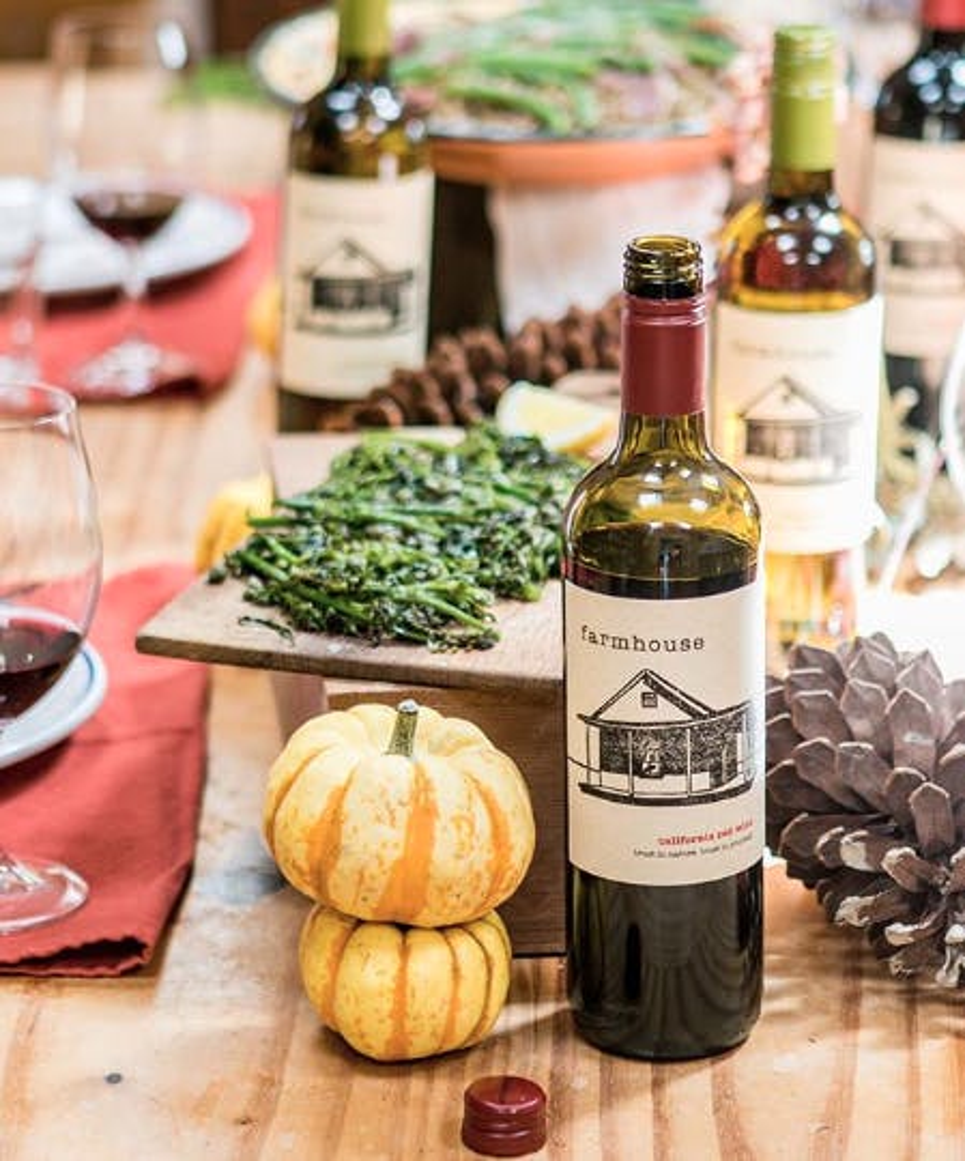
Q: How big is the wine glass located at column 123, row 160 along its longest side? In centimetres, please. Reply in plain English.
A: From one end to the other, the wine glass located at column 123, row 160 is roughly 21.9 centimetres.
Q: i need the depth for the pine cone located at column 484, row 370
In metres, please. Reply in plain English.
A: From where the picture was taken, the pine cone located at column 484, row 370 is about 1.819 metres away.
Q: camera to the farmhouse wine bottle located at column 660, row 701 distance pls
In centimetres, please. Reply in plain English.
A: In this image, the depth of the farmhouse wine bottle located at column 660, row 701 is roughly 131.0 centimetres.
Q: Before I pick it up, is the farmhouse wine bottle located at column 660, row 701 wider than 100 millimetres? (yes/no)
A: no
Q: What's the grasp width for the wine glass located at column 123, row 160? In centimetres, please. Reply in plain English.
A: Side to side, the width of the wine glass located at column 123, row 160 is about 7.9 centimetres.
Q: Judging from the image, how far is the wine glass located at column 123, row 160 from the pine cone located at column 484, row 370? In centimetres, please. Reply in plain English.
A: The Euclidean distance from the wine glass located at column 123, row 160 to the pine cone located at column 484, row 370 measures 40.0 centimetres.
